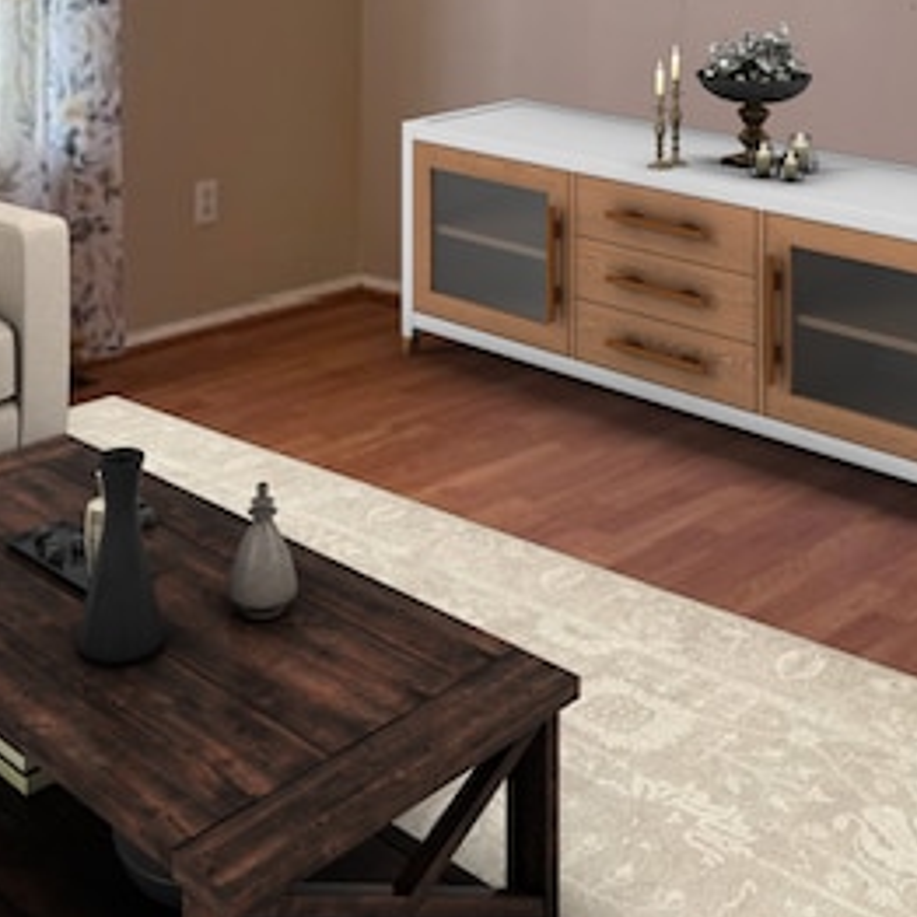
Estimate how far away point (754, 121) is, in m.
4.246
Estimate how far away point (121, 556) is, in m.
2.182
